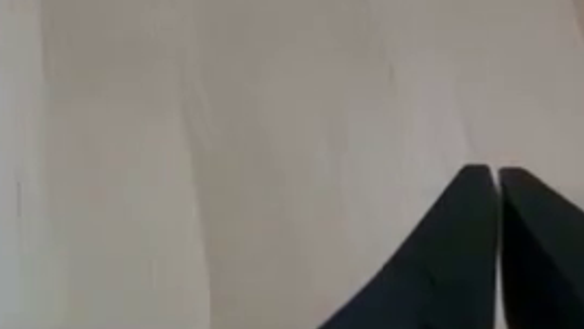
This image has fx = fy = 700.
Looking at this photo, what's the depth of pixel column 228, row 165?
about 9.7 inches
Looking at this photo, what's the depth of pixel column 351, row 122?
about 9.6 inches
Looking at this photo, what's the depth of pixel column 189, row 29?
about 10.2 inches
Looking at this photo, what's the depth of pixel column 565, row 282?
about 2.7 inches
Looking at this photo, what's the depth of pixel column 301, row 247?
about 9.3 inches
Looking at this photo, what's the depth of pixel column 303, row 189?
about 9.5 inches
